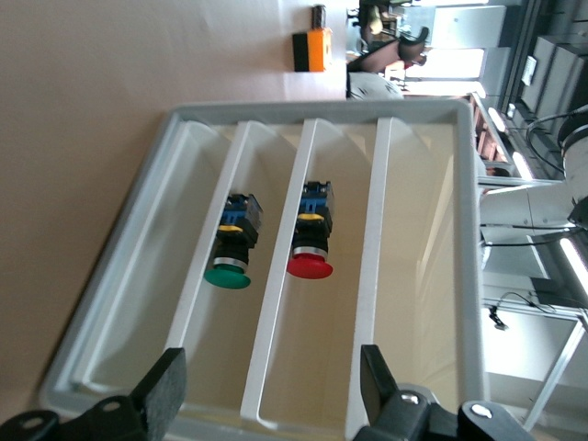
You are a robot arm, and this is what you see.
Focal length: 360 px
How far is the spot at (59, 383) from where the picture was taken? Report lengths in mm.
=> 254 millimeters
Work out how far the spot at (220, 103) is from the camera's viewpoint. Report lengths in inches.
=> 13.6 inches
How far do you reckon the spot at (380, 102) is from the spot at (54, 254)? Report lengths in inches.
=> 11.1 inches
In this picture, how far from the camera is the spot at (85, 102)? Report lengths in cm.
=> 26.8 centimeters
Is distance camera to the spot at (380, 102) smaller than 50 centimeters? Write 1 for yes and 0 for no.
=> 1
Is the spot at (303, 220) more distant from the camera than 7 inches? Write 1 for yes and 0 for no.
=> 1
